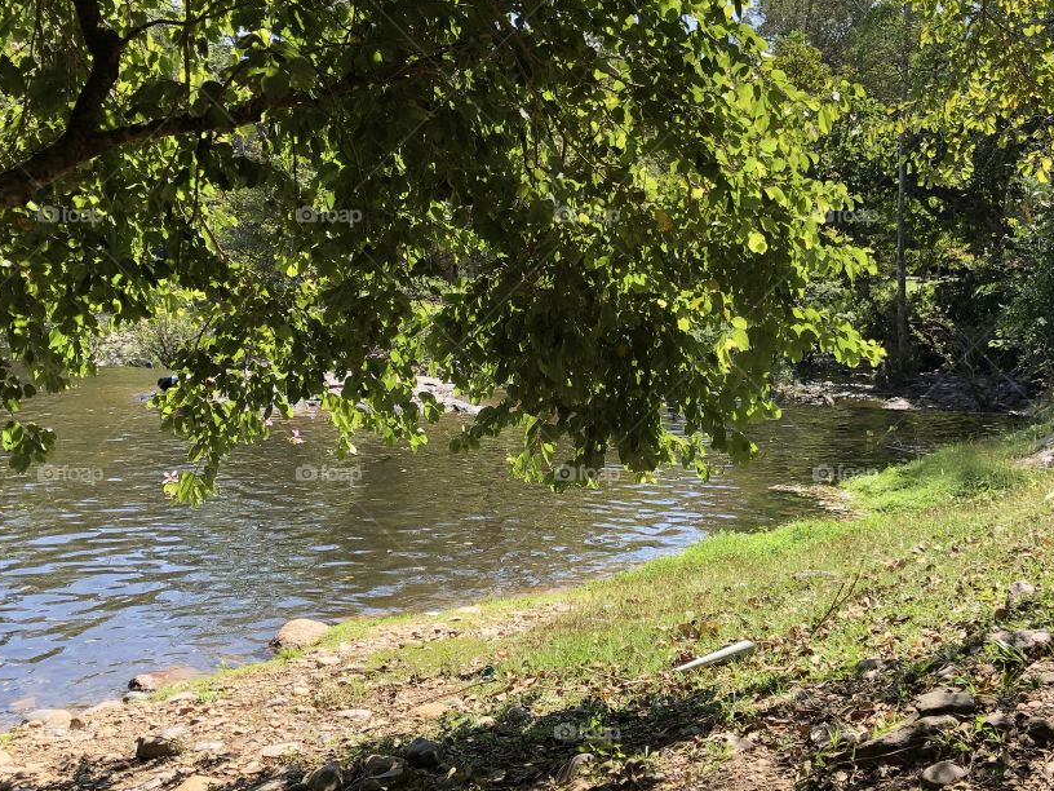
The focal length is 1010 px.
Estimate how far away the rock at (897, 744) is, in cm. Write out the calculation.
Edge pixels: (854, 753), (931, 732)
Real size ≈ 37.5 cm
Size in pixels = √((931 - 854)² + (753 - 732)²) = 80 px
Depth = focal length × real size / size in pixels = 1010 × 37.5 / 80 = 473.4 cm
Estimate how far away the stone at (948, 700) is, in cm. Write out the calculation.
Edge pixels: (914, 704), (975, 703)
Real size ≈ 29.7 cm
Size in pixels = √((975 - 914)² + (704 - 703)²) = 61 px
Depth = focal length × real size / size in pixels = 1010 × 29.7 / 61 = 491.8 cm
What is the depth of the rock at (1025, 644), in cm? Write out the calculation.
Edge pixels: (990, 641), (1053, 641)
Real size ≈ 33.0 cm
Size in pixels = 1053 - 990 = 63 px
Depth = focal length × real size / size in pixels = 1010 × 33.0 / 63 = 529.0 cm
